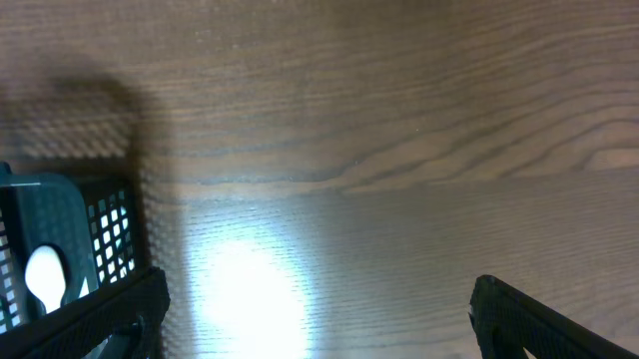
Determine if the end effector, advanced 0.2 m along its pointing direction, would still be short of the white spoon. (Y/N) N
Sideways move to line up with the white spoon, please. 0.248 m to the left
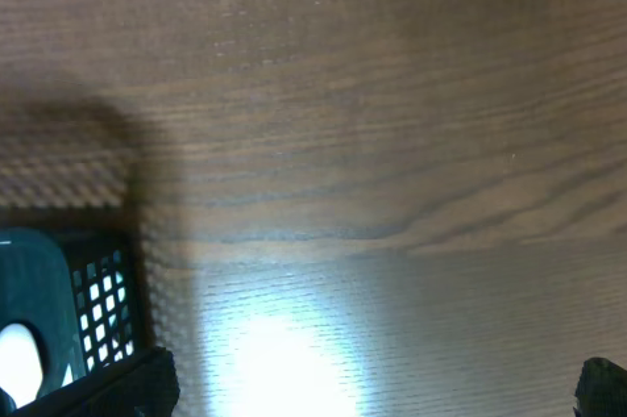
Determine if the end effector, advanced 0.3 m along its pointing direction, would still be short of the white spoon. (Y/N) N
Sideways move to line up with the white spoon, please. 0.247 m to the left
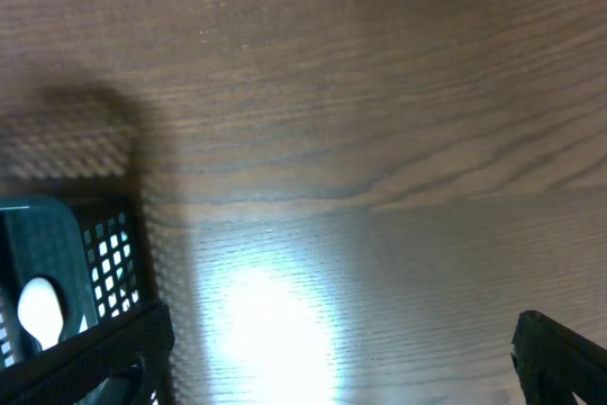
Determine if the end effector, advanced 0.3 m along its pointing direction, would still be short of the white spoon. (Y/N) N
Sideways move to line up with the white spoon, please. 0.244 m to the left
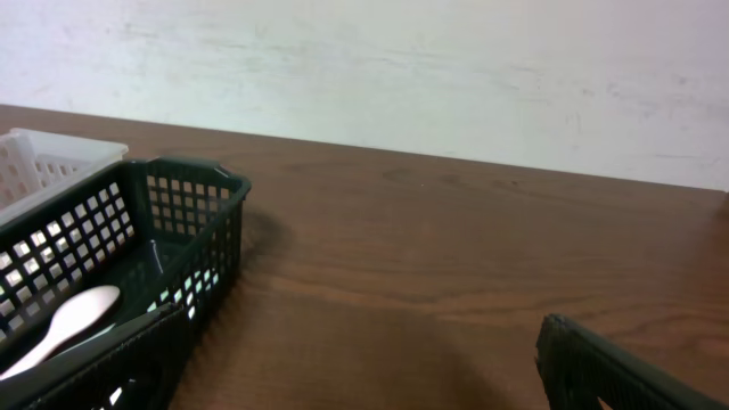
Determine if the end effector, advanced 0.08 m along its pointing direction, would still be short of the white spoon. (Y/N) Y
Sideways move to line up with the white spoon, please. 0.213 m to the left
